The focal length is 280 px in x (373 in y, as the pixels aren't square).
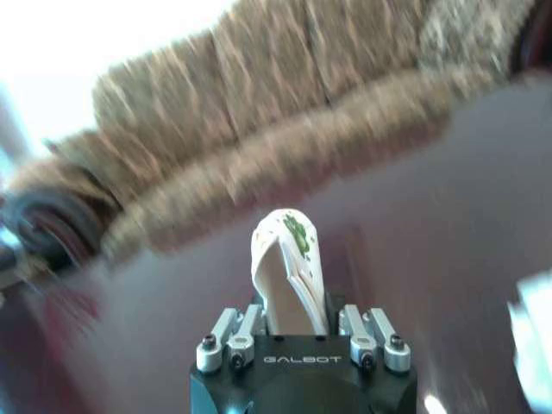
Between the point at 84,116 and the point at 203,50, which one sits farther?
the point at 84,116

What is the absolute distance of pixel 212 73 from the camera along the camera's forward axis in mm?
1520

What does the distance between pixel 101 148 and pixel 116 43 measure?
800mm

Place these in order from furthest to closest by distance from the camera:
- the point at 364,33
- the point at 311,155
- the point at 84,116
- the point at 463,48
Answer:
the point at 84,116 → the point at 364,33 → the point at 463,48 → the point at 311,155

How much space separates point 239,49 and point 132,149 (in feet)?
2.21

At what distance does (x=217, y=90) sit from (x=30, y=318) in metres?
1.17

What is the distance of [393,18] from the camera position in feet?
4.77

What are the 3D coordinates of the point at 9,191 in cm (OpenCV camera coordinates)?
(-98.2, -5.6, 101.9)

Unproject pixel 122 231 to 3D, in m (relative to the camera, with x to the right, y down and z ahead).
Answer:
(-0.600, 0.056, 1.077)

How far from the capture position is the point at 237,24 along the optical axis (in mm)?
1495

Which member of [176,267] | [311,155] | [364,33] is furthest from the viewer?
[364,33]

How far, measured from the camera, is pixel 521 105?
557mm

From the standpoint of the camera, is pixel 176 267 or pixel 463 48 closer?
pixel 176 267

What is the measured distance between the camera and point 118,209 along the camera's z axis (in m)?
1.16

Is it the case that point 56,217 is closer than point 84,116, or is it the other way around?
point 56,217

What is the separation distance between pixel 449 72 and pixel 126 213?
1383mm

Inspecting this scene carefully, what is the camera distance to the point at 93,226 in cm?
109.8

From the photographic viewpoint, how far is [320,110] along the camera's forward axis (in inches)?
55.35

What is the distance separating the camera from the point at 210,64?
1.52m

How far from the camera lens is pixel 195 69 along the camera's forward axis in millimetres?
1505

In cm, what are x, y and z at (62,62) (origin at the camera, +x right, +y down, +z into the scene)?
(-132.0, -68.7, 170.1)

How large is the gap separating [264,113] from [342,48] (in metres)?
0.49

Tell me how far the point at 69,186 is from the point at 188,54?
0.77m
